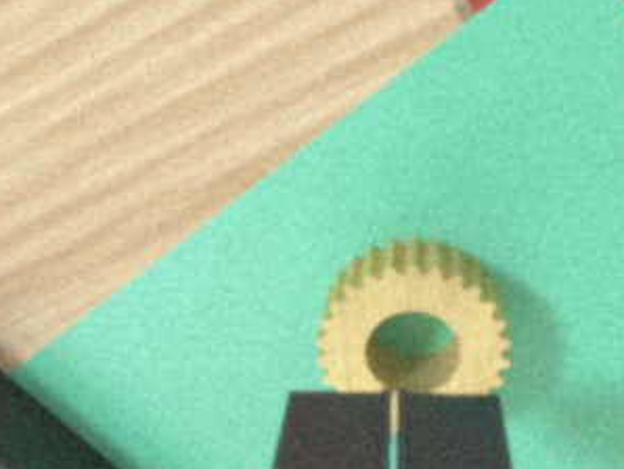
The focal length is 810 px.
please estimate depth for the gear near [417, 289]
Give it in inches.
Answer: 5.1 in.
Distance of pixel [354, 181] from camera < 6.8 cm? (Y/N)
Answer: N.
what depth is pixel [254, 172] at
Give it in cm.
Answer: 13.8 cm.
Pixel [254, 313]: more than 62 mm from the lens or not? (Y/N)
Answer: Y.
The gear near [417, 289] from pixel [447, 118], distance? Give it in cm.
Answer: 2.8 cm.
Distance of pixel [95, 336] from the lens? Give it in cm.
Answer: 15.5 cm.
